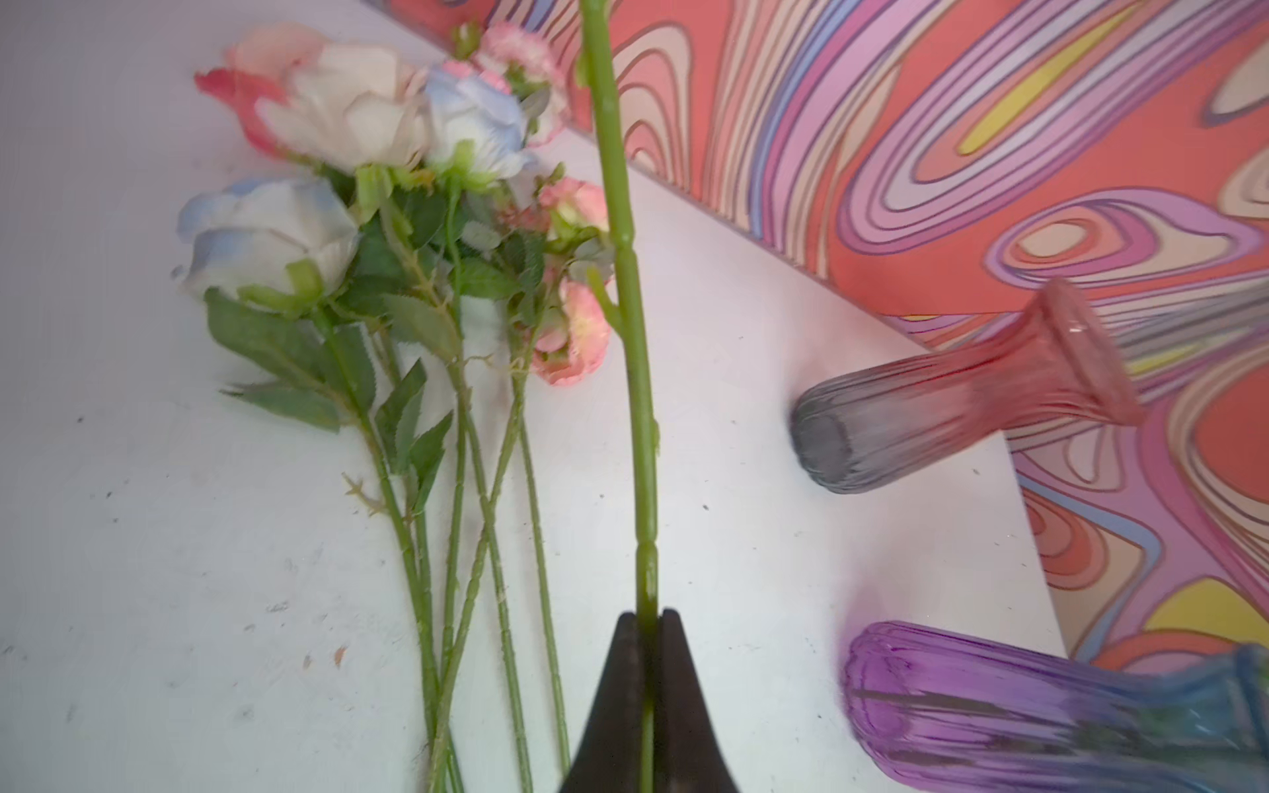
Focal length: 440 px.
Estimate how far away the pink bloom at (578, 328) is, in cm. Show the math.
Physical size ~ 6.4 cm
Edges: (557, 384), (593, 293)
Apparent size = sqrt((593 - 557)**2 + (384 - 293)**2) = 98 px
Distance = focal length * physical size / apparent size = 440 * 6.4 / 98 = 28.7 cm
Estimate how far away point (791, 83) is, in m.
0.41
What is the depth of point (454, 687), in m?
0.22
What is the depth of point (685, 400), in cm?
37.9
